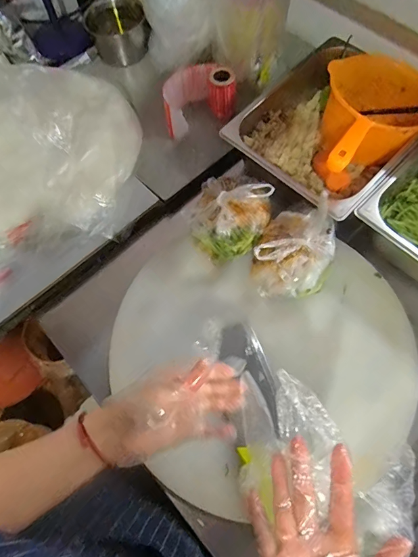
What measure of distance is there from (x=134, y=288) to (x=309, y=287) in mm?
289

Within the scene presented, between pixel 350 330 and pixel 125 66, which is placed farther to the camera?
pixel 125 66

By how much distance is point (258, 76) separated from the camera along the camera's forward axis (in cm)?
75.7

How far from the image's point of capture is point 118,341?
0.622m

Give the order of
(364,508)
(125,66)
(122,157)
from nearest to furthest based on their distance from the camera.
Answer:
(364,508) → (122,157) → (125,66)

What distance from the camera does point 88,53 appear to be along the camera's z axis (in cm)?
85.2

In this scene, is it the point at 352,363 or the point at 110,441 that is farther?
the point at 352,363

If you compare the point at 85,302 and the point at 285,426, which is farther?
the point at 85,302

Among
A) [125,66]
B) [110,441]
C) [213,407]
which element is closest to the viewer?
[110,441]

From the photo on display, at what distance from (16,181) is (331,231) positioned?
1.763ft

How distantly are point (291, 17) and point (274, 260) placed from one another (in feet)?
2.200

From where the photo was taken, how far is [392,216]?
2.132 feet

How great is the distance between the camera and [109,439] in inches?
14.12

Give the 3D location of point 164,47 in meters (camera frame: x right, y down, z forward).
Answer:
(-0.091, -0.474, 0.778)

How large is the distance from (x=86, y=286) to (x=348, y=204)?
467mm

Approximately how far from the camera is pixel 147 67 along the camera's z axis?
2.808 ft

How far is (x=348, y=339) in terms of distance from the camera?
592mm

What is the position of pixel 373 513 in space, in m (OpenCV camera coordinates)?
(0.132, 0.188, 0.303)

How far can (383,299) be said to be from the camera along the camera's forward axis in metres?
0.614

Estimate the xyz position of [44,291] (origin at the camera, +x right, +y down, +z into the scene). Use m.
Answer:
(-0.273, 0.022, 0.632)

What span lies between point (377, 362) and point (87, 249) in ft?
1.616

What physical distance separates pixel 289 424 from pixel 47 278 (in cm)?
45.5

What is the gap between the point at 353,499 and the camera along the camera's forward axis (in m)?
0.320
